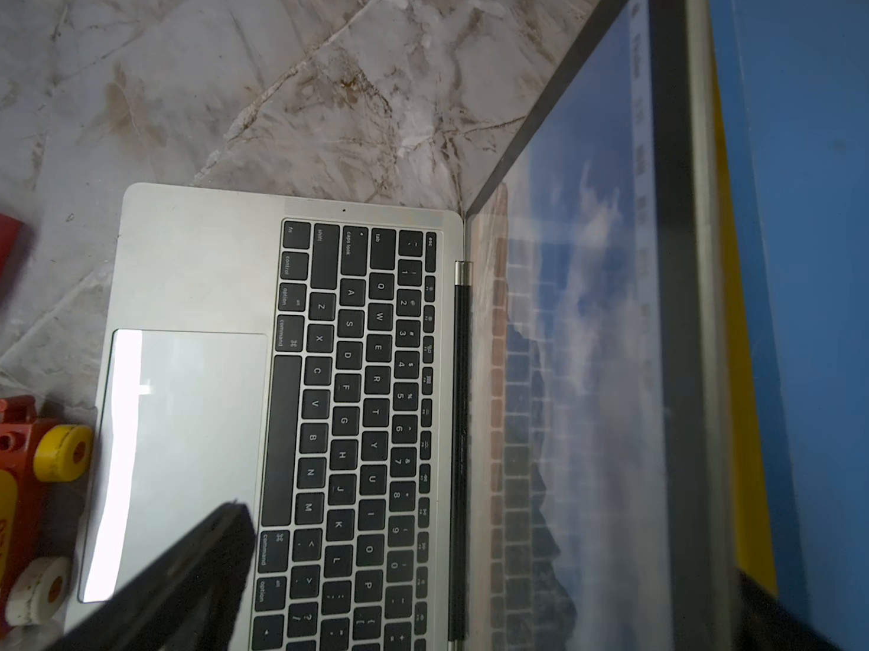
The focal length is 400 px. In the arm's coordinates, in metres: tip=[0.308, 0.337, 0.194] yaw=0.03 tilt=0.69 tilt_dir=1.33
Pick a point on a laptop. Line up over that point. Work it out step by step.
Laptop: at (443, 386)
Where the gripper would land: (386, 430)
Gap right in the picture ≈ 0.037 m
Gap up in the picture ≈ 0.026 m
Picture right, in the arm's axes = (cos(yaw), sin(yaw)) = (cos(0.03), sin(0.03)) = (1.000, 0.030)
Picture up, in the arm's axes = (-sin(yaw), cos(yaw)) = (-0.030, 1.000)
Move = gap right × picture right + gap up × picture up = 0.037 × (1.000, 0.030) + 0.026 × (-0.030, 1.000) = (0.036, 0.027) m
New position = tip + move = (0.308, 0.337) + (0.036, 0.027) = (0.344, 0.364) m
Length of the move = √(0.036² + 0.027²) = 0.045 m
Lined up to begin with (within 0.02 m)? 0.045 ≥ 0.02, so no
